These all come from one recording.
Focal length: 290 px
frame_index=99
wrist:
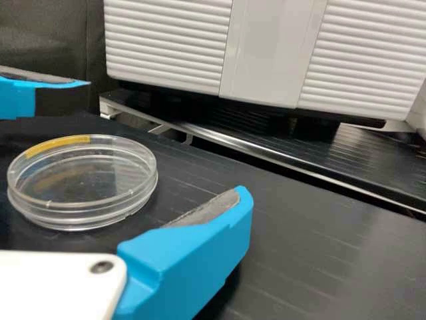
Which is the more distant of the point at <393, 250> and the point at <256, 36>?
point at <256, 36>
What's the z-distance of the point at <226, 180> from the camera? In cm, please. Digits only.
19.9
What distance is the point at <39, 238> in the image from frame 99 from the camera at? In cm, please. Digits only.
13.5
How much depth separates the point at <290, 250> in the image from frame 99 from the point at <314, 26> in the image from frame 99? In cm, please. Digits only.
9.5
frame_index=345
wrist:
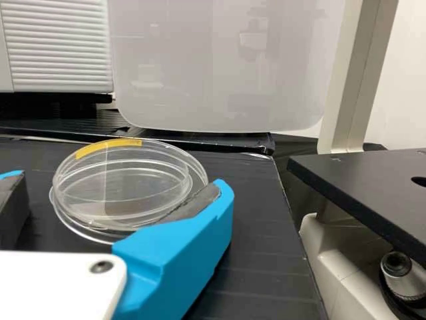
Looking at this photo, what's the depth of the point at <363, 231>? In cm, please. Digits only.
26.4
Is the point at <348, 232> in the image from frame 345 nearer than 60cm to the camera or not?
yes
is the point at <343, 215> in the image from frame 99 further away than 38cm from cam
no
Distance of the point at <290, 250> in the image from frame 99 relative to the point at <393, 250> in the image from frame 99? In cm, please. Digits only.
6.0
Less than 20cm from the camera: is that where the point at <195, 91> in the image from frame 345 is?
no
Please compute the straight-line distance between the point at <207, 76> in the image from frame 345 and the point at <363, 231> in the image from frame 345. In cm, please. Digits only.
20.8
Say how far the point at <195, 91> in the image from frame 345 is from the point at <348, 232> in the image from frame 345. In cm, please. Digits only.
19.9
